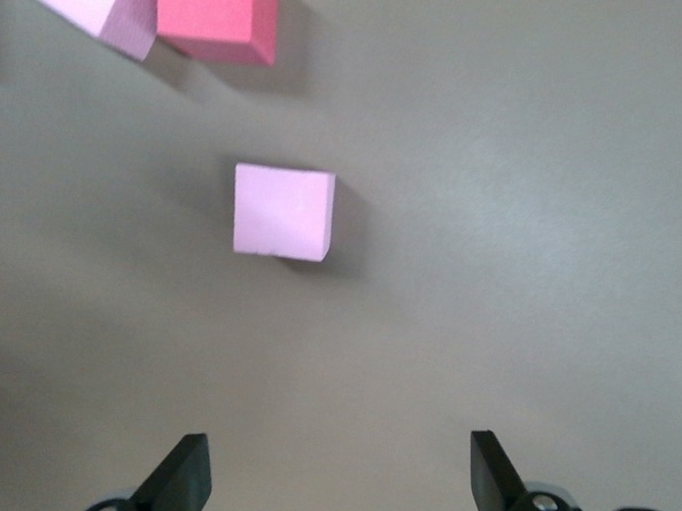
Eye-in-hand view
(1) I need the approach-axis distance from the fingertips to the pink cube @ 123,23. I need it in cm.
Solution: The approach-axis offset between the TCP and the pink cube @ 123,23 is 15.5cm.
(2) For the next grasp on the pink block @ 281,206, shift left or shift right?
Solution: Compared with the jaws, the pink block @ 281,206 is off to the left.
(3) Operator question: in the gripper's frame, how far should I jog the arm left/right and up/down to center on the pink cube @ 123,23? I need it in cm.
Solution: The alignment correction needed for the pink cube @ 123,23 in the gripper's frame is 15.1cm left and 21.2cm up.
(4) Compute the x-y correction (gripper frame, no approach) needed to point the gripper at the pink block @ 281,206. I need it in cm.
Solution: To line the gripper up with the pink block @ 281,206 in its own frame, it should move 4.7cm left and 9.1cm up.
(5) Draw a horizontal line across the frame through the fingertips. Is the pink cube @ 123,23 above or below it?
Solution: The pink cube @ 123,23 appears above the fingertips in the frame.
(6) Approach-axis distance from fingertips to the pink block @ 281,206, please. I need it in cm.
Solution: Along where the gripper points, the separation between its tips and the pink block @ 281,206 is 14.4cm.
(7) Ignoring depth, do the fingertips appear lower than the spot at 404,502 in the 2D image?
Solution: No.
